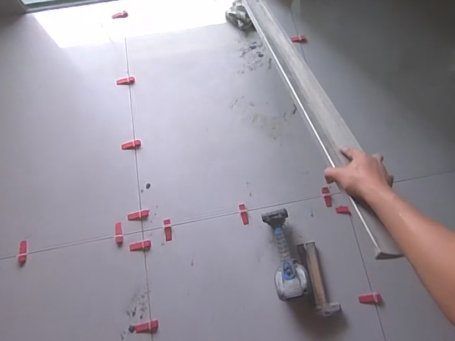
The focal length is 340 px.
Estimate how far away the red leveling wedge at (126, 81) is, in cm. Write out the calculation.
Endpoints: (116, 81), (135, 80)
Physical span ≈ 8.0 cm
Span in the image = √((135 − 116)² + (81 − 80)²) = 19 px
Distance from the camera = focal length × physical span / span in the image = 340 × 8.0 / 19 = 143.2 cm
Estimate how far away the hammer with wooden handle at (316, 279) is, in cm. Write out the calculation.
Endpoints: (302, 243), (331, 315)
Physical span ≈ 27.2 cm
Span in the image = √((331 − 302)² + (315 − 243)²) = 78 px
Distance from the camera = focal length × physical span / span in the image = 340 × 27.2 / 78 = 118.6 cm
